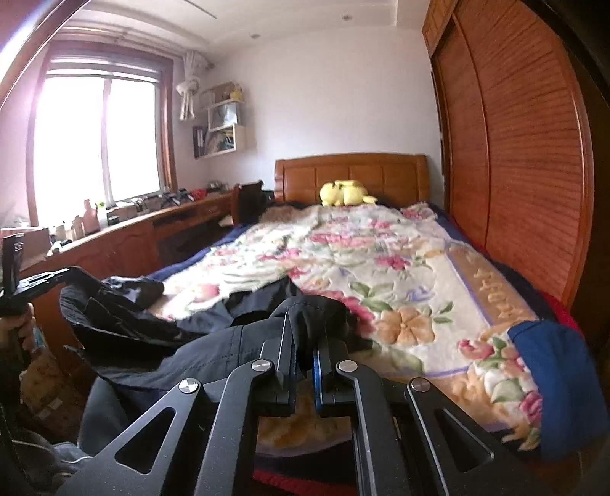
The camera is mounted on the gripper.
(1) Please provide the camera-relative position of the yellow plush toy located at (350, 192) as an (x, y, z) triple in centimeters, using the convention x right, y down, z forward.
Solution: 36.8, -54.3, 183.2
